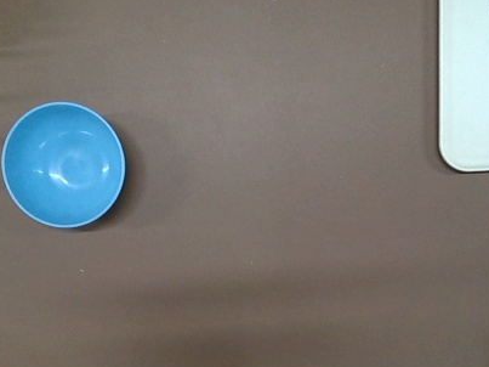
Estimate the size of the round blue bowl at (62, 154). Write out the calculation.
Physical span ~ 13.5 cm
Edge pixels: (63, 102), (63, 227)
Span in pixels = 227 - 102 = 125 px
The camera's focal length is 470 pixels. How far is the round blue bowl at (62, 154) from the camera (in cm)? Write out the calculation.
Distance = focal length * physical span / span in pixels = 470 * 13.5 / 125 = 50.8 cm
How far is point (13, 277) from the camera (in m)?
0.57
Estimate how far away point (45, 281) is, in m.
0.57
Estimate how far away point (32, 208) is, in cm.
51.8
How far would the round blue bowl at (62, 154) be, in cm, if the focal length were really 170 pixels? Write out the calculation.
Distance = focal length * physical span / span in pixels = 170 * 13.5 / 125 = 18.4 cm
